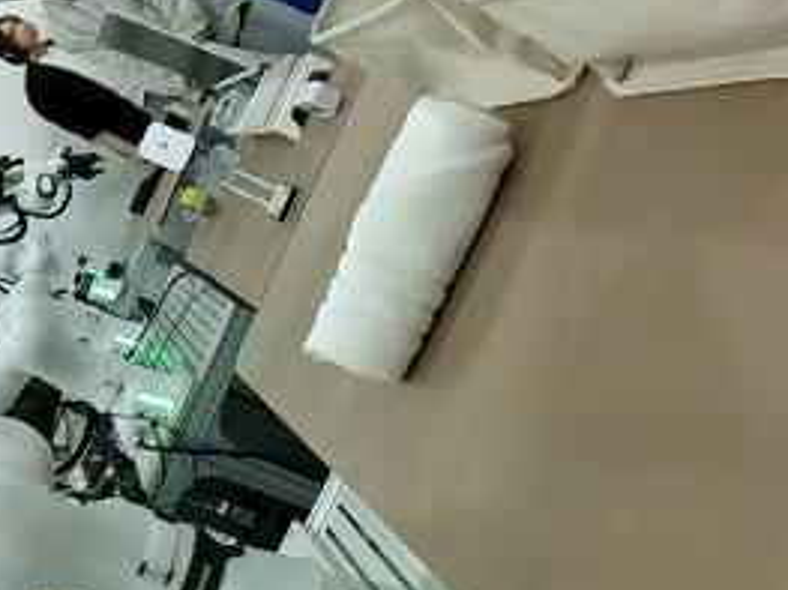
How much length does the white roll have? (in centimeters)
20.3 centimeters

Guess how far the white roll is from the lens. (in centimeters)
73.4 centimeters

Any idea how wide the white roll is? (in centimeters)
7.9 centimeters

